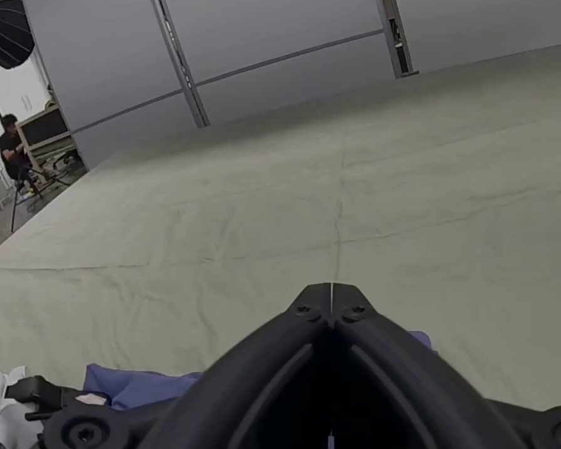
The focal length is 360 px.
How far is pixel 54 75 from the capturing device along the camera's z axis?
5.906 ft

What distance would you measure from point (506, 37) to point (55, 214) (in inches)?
73.41

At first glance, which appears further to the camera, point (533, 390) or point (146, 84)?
point (146, 84)

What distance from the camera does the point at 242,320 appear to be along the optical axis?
1.427ft

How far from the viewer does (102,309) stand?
53.8 centimetres

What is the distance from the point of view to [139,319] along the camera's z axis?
0.49 meters

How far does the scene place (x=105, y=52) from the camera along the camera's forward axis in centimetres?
164.0

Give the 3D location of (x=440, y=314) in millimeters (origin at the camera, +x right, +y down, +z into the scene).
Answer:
(157, 97, 334)

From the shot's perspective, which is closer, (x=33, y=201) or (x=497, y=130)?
(x=497, y=130)

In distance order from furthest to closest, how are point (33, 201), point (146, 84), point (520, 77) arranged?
point (33, 201), point (146, 84), point (520, 77)

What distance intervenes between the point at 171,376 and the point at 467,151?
55.2 cm

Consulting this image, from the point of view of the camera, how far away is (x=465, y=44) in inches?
48.67

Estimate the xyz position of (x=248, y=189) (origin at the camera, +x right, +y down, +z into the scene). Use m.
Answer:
(-0.065, -0.068, 0.716)

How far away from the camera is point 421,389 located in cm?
7.4

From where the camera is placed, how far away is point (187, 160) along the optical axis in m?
1.02

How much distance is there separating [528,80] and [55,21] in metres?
2.30

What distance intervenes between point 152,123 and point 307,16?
1006 mm

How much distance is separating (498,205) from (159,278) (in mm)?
516

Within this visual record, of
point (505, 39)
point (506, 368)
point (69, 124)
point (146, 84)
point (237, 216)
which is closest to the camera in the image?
point (506, 368)

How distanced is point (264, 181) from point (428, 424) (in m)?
0.67

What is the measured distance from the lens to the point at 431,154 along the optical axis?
576mm

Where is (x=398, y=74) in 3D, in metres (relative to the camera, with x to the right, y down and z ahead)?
(0.517, -0.650, 1.404)

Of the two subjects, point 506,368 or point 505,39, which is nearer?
point 506,368
